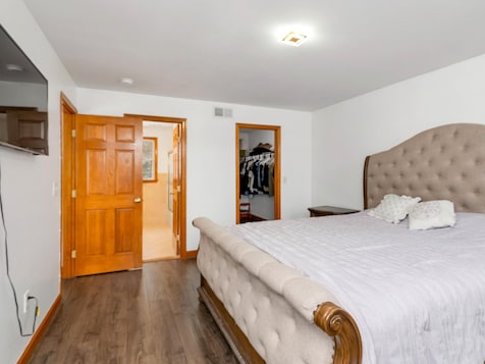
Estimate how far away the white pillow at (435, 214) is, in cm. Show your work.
Endpoints: (408, 217), (455, 212)
True size ≈ 40.2 cm
Size in the image = √((455 - 408)² + (217 - 212)²) = 47 px
Focal length ≈ 300 px
Depth = focal length × true size / size in the image = 300 × 40.2 / 47 = 256.6 cm
